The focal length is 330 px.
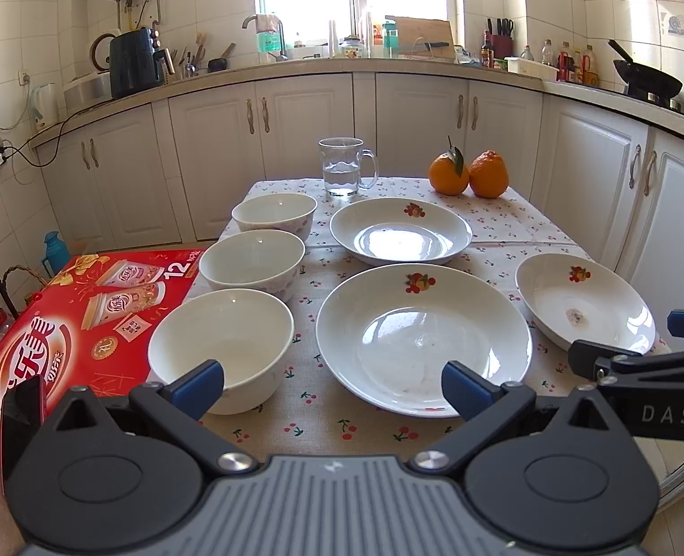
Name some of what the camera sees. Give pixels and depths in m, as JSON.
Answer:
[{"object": "plates", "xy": [422, 339], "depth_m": 0.289}]

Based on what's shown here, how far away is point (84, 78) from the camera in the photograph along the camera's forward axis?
3.285 feet

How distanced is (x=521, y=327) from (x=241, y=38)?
1.813m

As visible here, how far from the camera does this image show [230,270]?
0.352 metres

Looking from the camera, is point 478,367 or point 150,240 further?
point 150,240

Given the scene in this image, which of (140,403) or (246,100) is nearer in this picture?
(140,403)

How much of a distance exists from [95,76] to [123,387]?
1.630 m

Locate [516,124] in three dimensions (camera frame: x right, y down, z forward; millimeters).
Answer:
(760, -667, 1197)

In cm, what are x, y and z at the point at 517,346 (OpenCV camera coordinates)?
(14.7, 5.7, 24.8)

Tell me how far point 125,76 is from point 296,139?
83.0 centimetres

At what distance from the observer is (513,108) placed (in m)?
1.158

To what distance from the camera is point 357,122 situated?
1.211 m

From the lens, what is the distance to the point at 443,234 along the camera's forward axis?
44.2 cm

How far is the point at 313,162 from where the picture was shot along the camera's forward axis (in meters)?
1.300

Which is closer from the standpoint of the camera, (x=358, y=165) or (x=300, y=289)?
(x=300, y=289)

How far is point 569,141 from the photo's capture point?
101.9 centimetres

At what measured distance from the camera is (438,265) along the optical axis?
335 mm

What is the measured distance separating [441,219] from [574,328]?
24.3 cm
